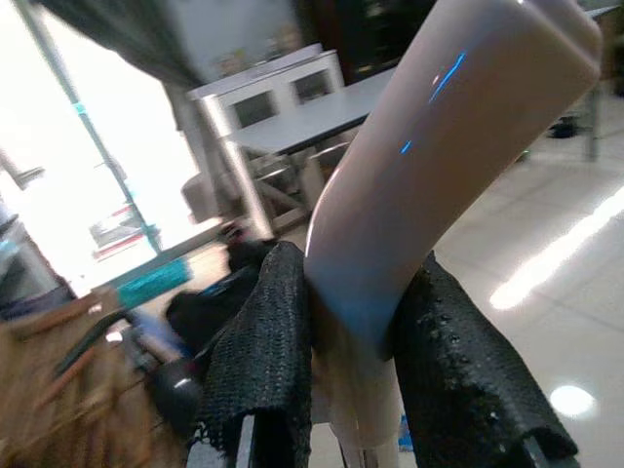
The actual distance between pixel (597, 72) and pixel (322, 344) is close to 69 mm.
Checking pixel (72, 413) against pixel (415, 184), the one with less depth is pixel (415, 184).
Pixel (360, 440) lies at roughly 106 mm from the camera.
